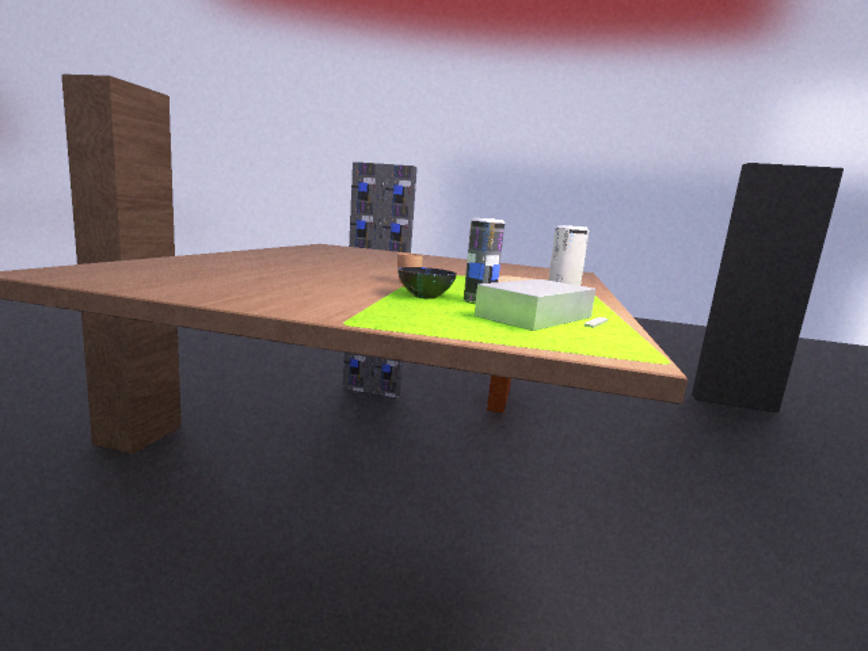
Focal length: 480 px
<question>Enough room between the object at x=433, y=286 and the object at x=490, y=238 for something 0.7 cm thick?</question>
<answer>Yep.</answer>
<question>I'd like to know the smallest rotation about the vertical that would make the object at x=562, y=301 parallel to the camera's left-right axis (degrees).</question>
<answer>48 degrees.</answer>
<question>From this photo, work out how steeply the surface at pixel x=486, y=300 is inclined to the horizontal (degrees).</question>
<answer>90 degrees.</answer>
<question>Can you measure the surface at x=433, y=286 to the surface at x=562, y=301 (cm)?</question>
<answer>20.2 cm.</answer>
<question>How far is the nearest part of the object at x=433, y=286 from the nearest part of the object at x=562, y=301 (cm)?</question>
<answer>8.9 cm.</answer>
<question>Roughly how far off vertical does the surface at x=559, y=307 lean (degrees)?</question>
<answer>0 degrees.</answer>
